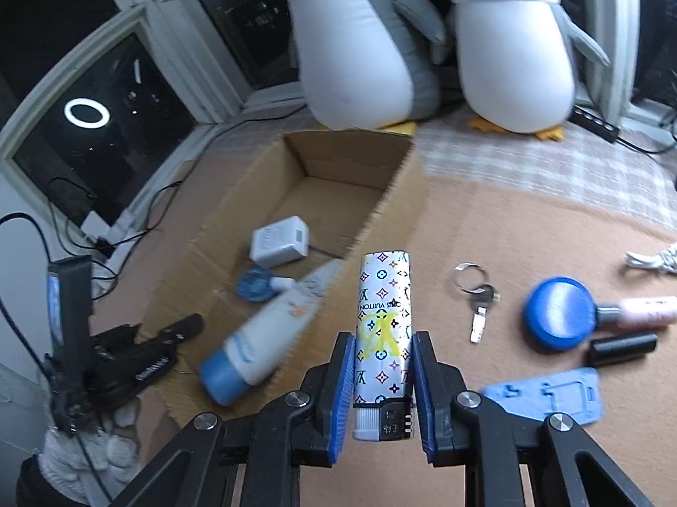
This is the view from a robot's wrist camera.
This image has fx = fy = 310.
If you cut out the black cylinder at [623, 349] and the white plug adapter and pasted them in a row keeping their left-to-right order, which would be leftmost, the black cylinder at [623, 349] or the white plug adapter?
1) the black cylinder
2) the white plug adapter
Answer: 2)
In standard image coordinates, where y grows downward, which of the white plug adapter or the blue cap at [223, 377] has the smaller y value?
1) the blue cap
2) the white plug adapter
Answer: 2)
If someone at the camera is told to take the rightmost of the two, which do they pick, the white patterned lighter or the blue cap at [223, 377]?
1) the white patterned lighter
2) the blue cap
Answer: 1)
If the round blue lid were moved halfway toward the blue cap at [223, 377], would it then be right of the blue cap at [223, 377] in the camera's view?
1) yes
2) no
Answer: 1)
After the white patterned lighter and the black cylinder at [623, 349] trade places, the black cylinder at [623, 349] ends up on which side of where it started in the image, right or left?
1) left
2) right
Answer: 1)
Sorting by position in the frame with the lowest in the image listed first, which of the white plug adapter or the blue cap at [223, 377] comes first?
1) the white plug adapter
2) the blue cap
Answer: 2)
